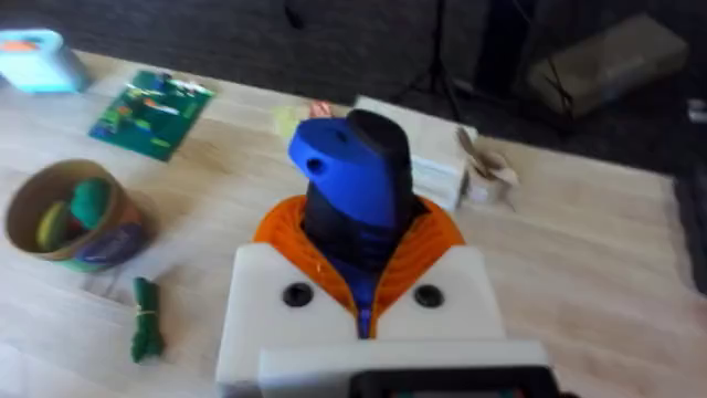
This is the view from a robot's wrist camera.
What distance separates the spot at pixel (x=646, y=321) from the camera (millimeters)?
approximately 521 mm
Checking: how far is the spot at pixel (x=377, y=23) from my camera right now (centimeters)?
approximately 234.4 cm
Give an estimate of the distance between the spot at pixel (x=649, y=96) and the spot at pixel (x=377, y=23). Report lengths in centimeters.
approximately 144.9 cm
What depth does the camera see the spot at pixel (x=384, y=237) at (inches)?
approximately 6.2 in
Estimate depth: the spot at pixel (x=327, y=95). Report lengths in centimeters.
approximately 205.5 cm
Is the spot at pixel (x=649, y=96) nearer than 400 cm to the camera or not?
yep
